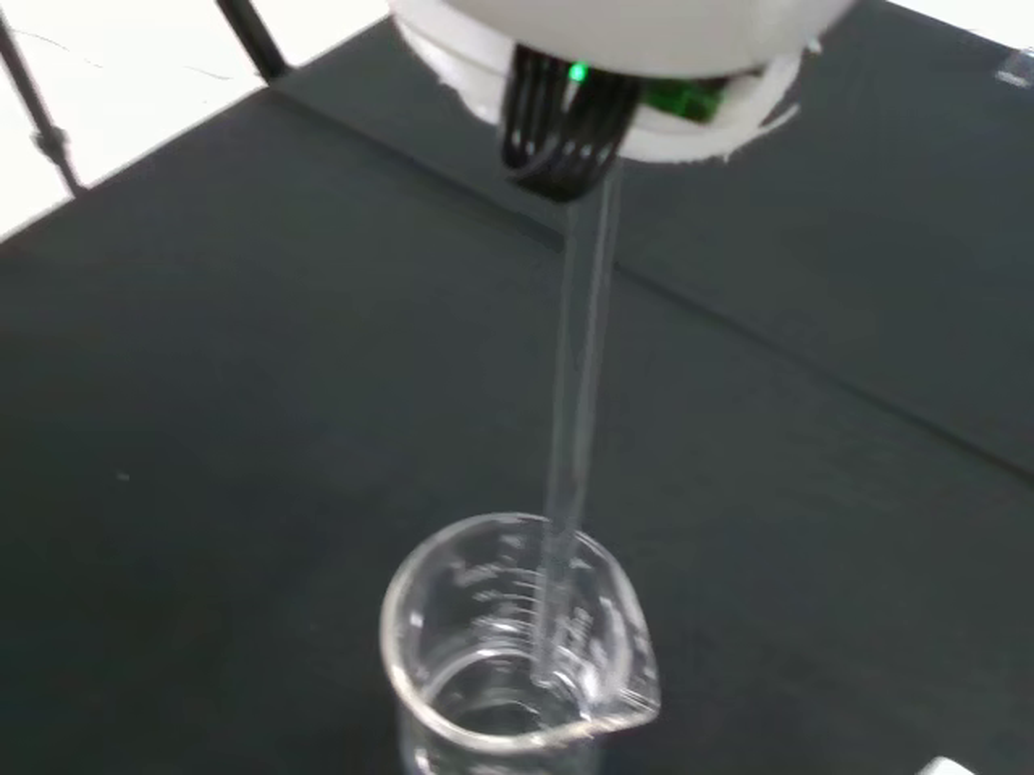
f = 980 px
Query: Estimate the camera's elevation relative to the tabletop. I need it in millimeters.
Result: 334 mm
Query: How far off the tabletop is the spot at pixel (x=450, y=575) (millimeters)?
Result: 82 mm
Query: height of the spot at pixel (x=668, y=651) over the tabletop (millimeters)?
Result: 0 mm
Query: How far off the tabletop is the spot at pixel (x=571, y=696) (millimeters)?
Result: 23 mm
